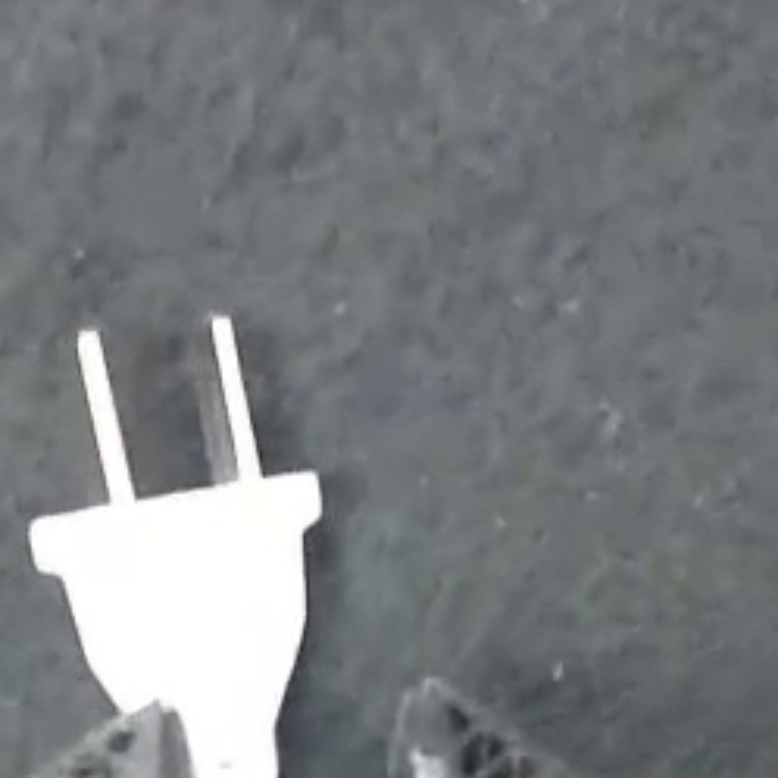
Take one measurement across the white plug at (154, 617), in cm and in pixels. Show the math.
Physical size: about 2.0 cm
Endpoints: (74, 613), (302, 626)
Apparent size = sqrt((302 - 74)^2 + (626 - 613)^2) = 228 px
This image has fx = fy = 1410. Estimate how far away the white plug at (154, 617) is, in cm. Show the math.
Distance from the camera = focal length * physical size / apparent size = 1410 * 2.0 / 228 = 12.4 cm
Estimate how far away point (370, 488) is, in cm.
13.2
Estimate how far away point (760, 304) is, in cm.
13.3
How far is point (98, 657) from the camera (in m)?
0.125
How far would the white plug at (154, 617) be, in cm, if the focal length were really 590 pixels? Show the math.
Distance from the camera = focal length * physical size / apparent size = 590 * 2.0 / 228 = 5.2 cm
